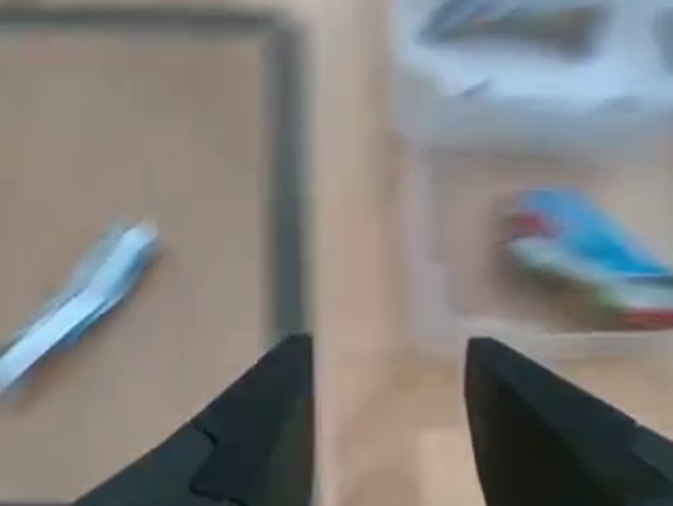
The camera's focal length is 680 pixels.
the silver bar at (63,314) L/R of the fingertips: Left
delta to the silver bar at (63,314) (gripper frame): 6.3 inches left, then 4.1 inches down, then 10.1 inches forward
